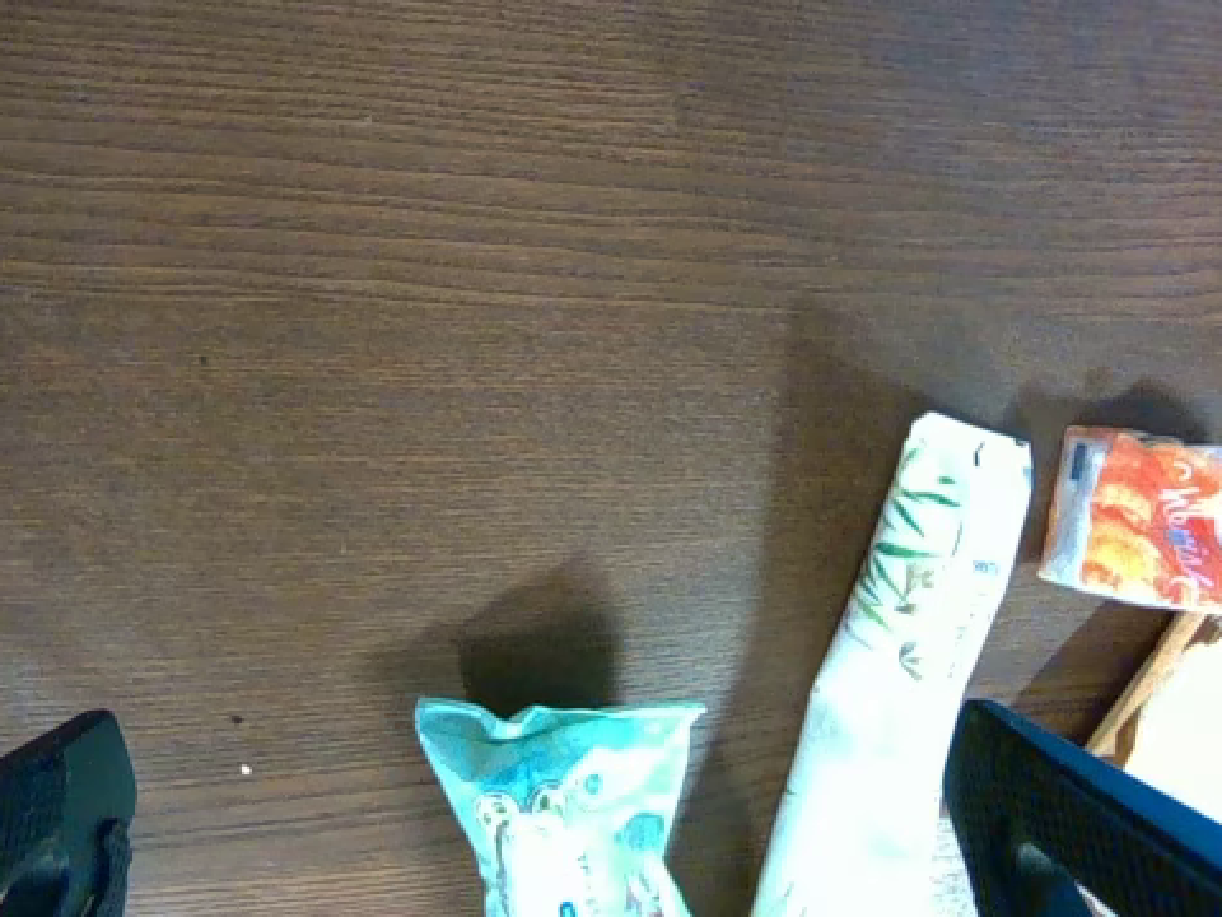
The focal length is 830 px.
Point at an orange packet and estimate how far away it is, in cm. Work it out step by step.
Position in the image: (1185, 531)
Opposite edges: (1173, 606), (1194, 447)
Apparent size = sqrt((1194 - 1173)^2 + (606 - 447)^2) = 160 px
Real size: about 5.1 cm
Depth = focal length * real size / apparent size = 830 * 5.1 / 160 = 26.5 cm
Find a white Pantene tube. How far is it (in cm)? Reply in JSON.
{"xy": [851, 844], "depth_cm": 25.2}
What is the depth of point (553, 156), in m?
0.23
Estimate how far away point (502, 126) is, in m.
0.23
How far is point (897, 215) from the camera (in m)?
0.25
